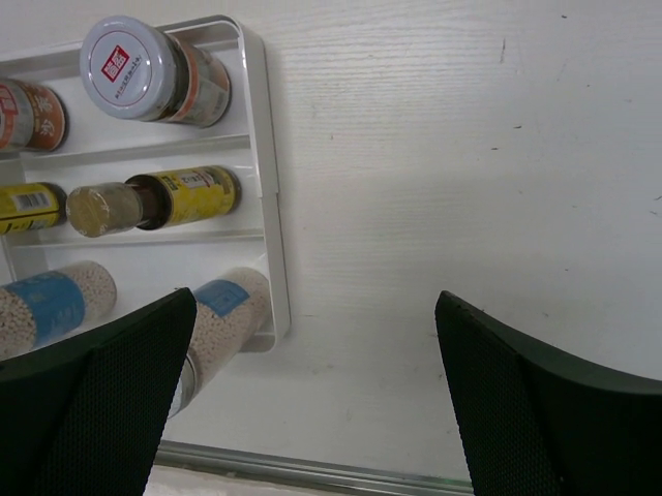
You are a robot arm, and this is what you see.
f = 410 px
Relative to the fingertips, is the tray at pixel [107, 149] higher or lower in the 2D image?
higher
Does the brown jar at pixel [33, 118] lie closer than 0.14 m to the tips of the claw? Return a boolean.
false
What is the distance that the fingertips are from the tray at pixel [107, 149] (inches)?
12.7
